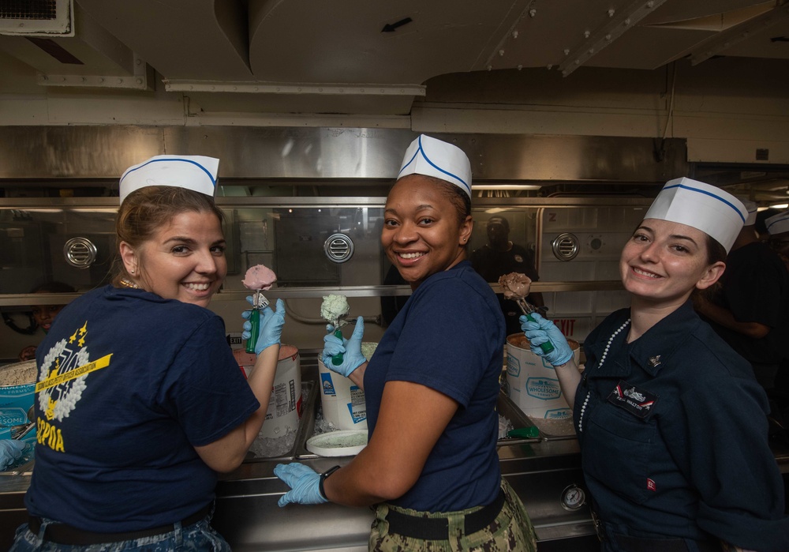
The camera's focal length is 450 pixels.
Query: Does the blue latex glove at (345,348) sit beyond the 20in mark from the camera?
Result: yes
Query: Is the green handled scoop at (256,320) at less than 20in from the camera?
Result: no
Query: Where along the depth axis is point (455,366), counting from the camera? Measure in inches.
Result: Looking through the camera, point (455,366) is about 26.4in away.
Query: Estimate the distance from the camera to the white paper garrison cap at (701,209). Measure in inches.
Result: The white paper garrison cap at (701,209) lies at roughly 35.7in from the camera.
